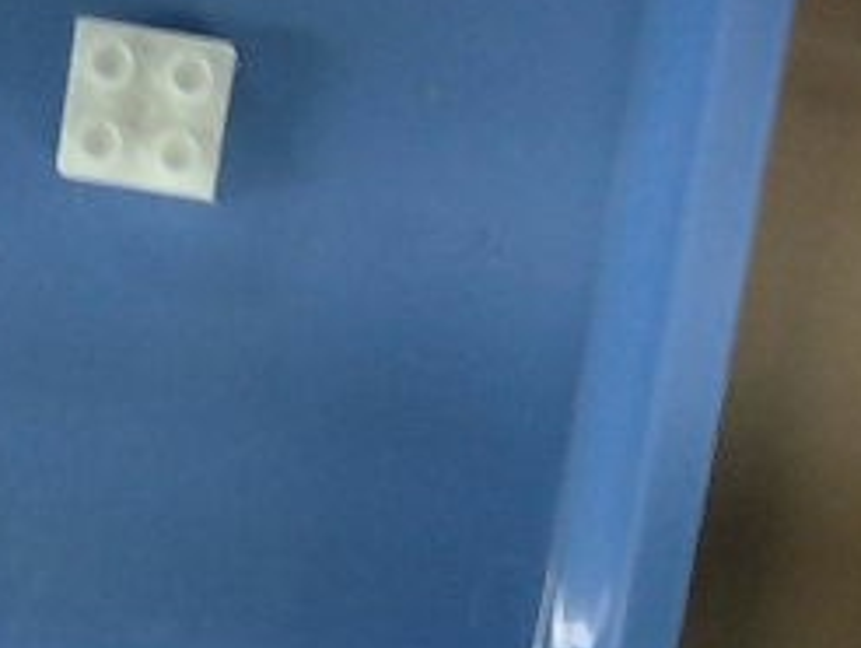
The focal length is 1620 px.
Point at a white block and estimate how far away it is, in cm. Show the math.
Pixel: (148, 89)
Opposite edges: (67, 96), (226, 122)
Size in pixels = √((226 − 67)² + (122 − 96)²) = 161 px
Actual size ≈ 3.5 cm
Depth = focal length × actual size ÷ size in pixels = 1620 × 3.5 ÷ 161 = 35.2 cm
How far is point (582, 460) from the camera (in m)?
0.38
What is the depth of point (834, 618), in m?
0.41
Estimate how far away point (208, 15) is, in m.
0.37
